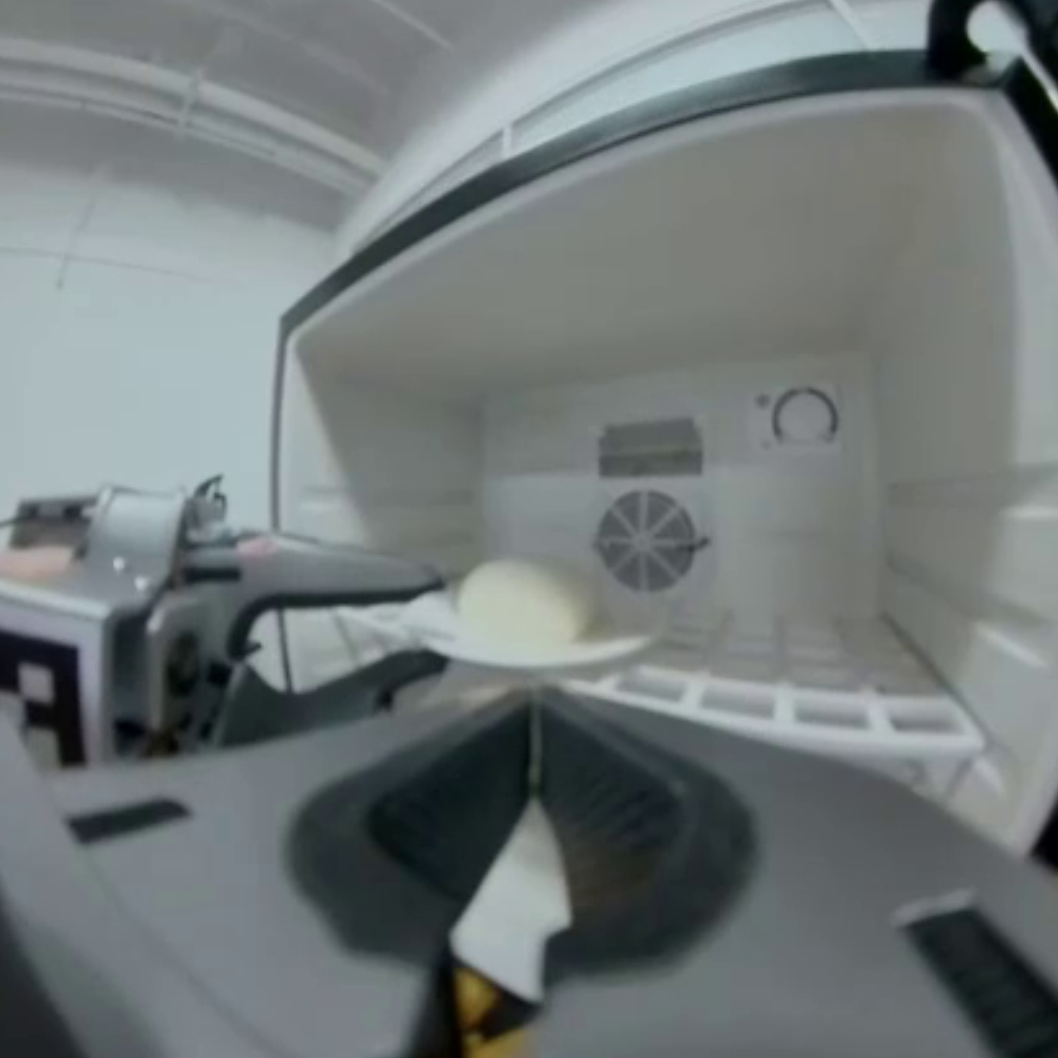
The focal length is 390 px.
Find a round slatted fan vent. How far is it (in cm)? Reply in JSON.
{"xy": [646, 540], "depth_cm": 29.6}
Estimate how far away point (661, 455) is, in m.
0.292
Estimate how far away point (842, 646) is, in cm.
16.3
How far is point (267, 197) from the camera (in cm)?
148.3
